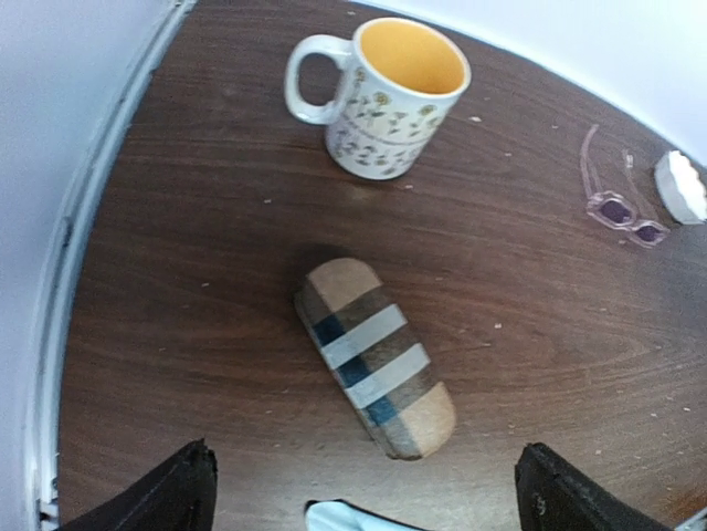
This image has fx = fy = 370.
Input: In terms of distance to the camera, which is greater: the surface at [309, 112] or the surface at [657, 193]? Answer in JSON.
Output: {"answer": "surface at [657, 193]"}
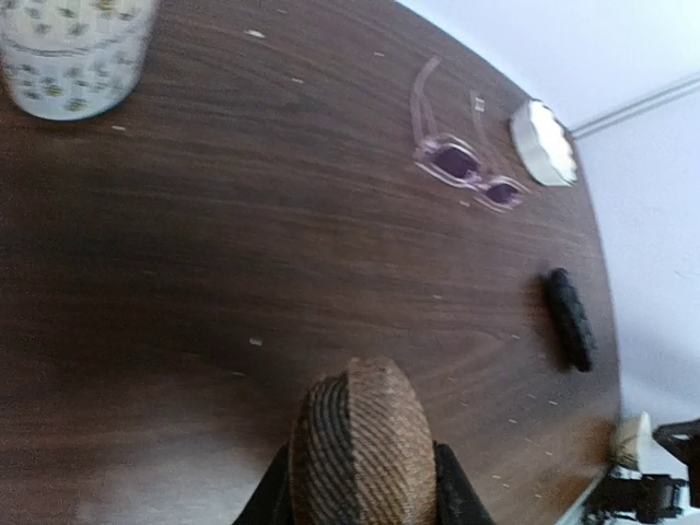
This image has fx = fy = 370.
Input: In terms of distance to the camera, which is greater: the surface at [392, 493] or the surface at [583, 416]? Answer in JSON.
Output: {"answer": "surface at [583, 416]"}
